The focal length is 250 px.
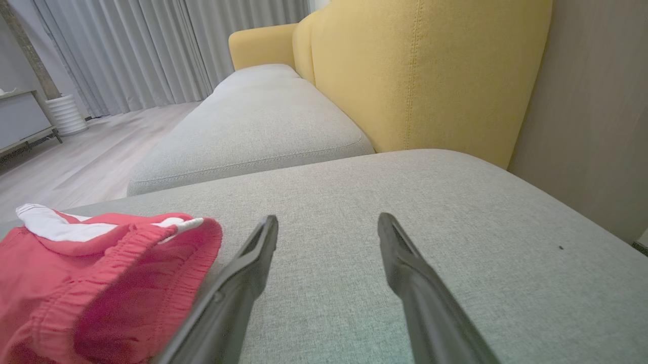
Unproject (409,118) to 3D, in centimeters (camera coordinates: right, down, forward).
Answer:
(17.3, -17.1, 50.4)

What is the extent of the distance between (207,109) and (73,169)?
1.458 meters

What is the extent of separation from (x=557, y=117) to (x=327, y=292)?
1.961ft

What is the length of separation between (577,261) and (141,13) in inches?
158.17

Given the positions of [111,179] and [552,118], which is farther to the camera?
[111,179]

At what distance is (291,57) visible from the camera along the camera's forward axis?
2404mm

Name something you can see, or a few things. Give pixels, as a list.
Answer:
- elastic waistband (152, 252)

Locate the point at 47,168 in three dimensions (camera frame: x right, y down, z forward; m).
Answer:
(-1.966, -0.238, 1.675)

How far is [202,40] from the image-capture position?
2.929 metres

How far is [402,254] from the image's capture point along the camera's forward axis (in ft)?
0.274

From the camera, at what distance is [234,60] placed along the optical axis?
7.892 feet

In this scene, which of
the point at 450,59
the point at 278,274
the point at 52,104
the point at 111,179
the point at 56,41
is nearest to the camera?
the point at 278,274

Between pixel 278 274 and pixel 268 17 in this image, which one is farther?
pixel 268 17

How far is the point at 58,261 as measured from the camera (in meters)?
0.168

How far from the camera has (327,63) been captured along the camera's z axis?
101.6 cm

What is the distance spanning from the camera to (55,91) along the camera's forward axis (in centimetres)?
236.2

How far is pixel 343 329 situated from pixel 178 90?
3.839 metres

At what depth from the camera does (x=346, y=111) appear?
833 millimetres
